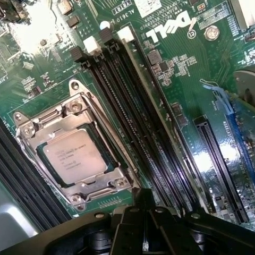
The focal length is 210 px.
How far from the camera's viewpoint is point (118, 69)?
5.43 inches

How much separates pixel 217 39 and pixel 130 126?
0.253 feet

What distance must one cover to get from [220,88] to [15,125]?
0.507 ft

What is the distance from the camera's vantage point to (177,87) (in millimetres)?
139

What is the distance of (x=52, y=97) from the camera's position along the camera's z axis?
0.507 feet

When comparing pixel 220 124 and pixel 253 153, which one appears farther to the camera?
pixel 220 124

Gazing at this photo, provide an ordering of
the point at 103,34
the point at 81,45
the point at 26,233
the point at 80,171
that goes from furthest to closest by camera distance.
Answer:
the point at 26,233 > the point at 80,171 > the point at 81,45 > the point at 103,34

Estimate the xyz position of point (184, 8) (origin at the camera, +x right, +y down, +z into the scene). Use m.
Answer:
(0.033, -0.069, 0.122)

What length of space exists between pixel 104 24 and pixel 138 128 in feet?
0.228

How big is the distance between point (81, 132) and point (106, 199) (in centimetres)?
6.8

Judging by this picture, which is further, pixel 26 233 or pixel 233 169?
pixel 26 233

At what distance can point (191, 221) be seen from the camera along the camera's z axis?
0.095 meters

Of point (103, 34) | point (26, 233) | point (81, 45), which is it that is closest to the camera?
point (103, 34)

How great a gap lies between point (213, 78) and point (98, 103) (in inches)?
3.08

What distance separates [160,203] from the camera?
0.566 feet

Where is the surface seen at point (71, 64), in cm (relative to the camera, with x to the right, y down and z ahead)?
(-3.9, -4.3, 14.3)

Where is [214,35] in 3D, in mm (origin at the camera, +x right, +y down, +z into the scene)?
(51, -54, 124)

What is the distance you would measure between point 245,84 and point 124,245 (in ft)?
0.288

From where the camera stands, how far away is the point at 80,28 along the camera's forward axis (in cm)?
13.4

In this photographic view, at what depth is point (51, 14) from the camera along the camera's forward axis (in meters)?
0.134

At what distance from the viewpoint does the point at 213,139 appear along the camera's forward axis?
0.452 ft

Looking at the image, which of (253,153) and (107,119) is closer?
(253,153)

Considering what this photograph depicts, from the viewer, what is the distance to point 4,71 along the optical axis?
0.153 metres
